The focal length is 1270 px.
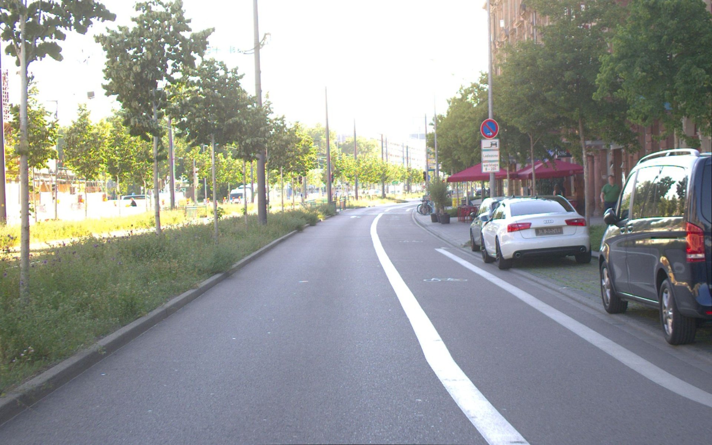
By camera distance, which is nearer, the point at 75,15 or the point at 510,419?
the point at 510,419

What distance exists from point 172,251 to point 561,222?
312 inches

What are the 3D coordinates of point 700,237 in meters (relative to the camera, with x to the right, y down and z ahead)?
(3.21, 0.18, 11.74)

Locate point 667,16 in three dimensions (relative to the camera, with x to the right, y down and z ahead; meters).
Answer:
(5.73, -3.66, 23.20)

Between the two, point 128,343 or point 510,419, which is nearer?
point 510,419

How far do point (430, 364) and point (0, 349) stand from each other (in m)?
3.61

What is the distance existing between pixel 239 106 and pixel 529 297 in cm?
1815

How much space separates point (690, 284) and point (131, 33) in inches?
546

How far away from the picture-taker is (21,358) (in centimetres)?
1029

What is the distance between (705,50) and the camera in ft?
77.4

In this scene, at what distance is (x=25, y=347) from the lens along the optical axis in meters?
11.0

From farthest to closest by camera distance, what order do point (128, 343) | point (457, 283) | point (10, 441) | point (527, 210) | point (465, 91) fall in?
point (465, 91) → point (527, 210) → point (457, 283) → point (128, 343) → point (10, 441)

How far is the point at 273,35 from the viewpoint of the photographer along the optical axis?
49.0 meters

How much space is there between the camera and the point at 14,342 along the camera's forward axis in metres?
10.7

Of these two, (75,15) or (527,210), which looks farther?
(527,210)

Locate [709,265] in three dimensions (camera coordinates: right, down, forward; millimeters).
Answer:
(3255, 431, 11632)

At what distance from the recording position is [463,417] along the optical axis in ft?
27.9

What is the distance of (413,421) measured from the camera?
8428mm

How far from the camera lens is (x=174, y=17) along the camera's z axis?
930 inches

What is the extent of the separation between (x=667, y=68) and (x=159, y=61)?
9339 millimetres

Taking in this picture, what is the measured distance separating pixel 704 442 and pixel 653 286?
6364mm

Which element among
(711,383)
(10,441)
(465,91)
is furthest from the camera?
(465,91)

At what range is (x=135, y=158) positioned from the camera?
74245 millimetres
